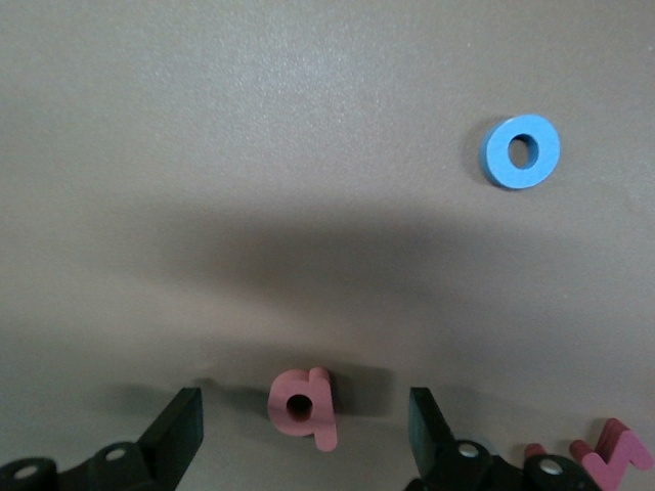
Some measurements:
Length of the straight line joining the spot at (216, 138) and the spot at (463, 70)? Give it in centimeters.
Answer: 8.7cm
From the viewpoint of this shot, is the spot at (464, 398) under 6.9cm away? Return a boolean.
Answer: false
Estimate how far from the lens the spot at (287, 42) is. Give it in centimeters.
Answer: 13.0cm
